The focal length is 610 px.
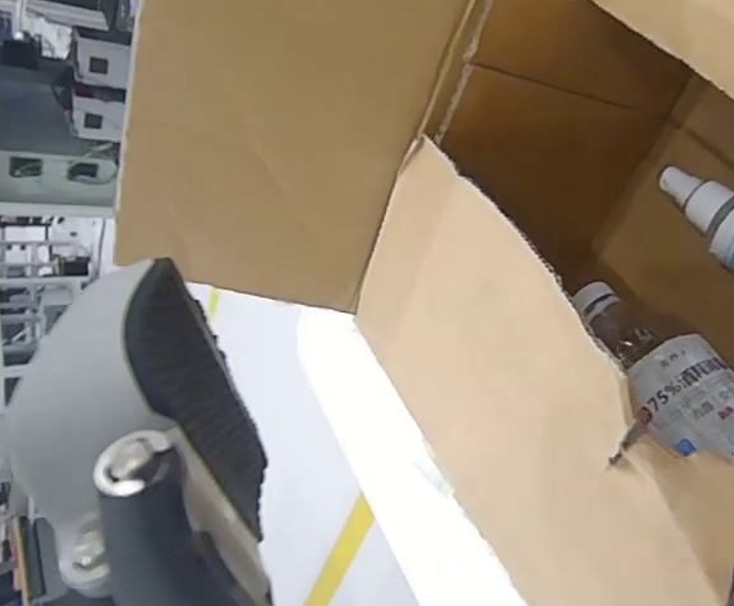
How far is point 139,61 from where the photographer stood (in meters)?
0.256

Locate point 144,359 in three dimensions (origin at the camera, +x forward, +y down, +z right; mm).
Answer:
(97, 8, -32)

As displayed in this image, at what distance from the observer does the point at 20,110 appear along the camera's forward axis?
3515 millimetres

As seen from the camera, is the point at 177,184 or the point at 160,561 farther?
the point at 177,184

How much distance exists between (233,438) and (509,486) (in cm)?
15.5

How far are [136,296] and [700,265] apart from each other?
307mm

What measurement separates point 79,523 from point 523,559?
18.9 centimetres

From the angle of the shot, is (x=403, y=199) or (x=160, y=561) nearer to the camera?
(x=160, y=561)

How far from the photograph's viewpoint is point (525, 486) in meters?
0.229

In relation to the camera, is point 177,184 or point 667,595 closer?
point 667,595

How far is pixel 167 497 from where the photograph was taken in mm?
83

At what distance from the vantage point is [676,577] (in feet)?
0.560

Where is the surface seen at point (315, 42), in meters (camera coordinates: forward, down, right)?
(0.244, -0.103, -0.020)

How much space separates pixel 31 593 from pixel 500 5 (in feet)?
19.734

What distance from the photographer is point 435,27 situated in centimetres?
24.0

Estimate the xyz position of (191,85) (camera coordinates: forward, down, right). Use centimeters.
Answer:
(25.9, -8.8, -7.0)

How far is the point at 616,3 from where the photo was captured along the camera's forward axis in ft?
0.747

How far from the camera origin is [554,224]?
13.70 inches

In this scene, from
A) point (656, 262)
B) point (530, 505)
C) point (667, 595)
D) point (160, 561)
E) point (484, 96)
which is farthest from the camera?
point (656, 262)

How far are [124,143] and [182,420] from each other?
0.215 metres

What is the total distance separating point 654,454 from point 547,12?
188 millimetres

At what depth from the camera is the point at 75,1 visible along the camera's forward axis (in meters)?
2.999

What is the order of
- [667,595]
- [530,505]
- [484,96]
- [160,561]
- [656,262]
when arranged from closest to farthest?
[160,561] → [667,595] → [530,505] → [484,96] → [656,262]
